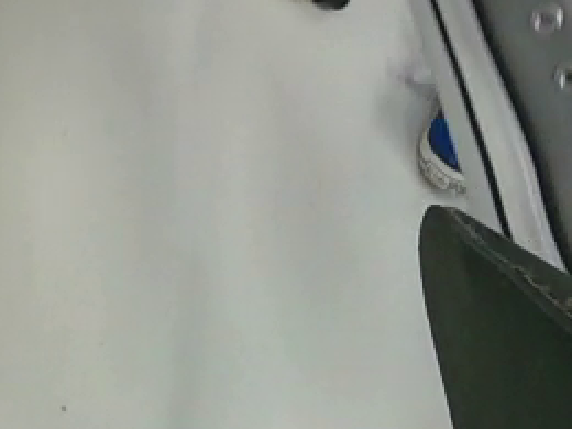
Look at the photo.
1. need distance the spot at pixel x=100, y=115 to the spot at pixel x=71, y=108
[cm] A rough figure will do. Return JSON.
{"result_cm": 2}
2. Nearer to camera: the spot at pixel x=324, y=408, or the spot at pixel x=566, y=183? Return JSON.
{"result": "spot at pixel x=566, y=183"}
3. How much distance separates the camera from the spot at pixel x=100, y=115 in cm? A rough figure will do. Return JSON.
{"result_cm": 49}
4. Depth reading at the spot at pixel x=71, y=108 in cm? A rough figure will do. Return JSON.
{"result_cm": 48}
